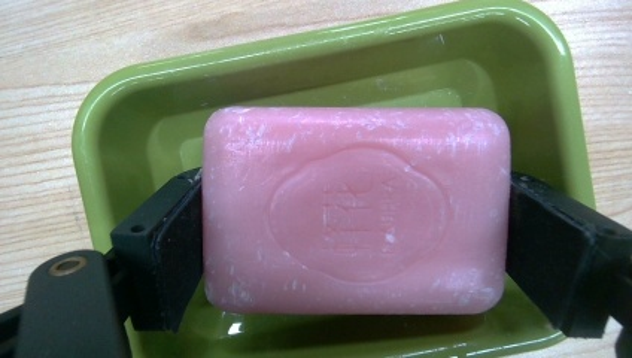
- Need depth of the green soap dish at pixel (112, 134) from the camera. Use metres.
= 0.087
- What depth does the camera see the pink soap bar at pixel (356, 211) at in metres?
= 0.072
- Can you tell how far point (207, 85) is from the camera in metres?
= 0.086
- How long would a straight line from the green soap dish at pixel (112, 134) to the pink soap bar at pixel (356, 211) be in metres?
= 0.068
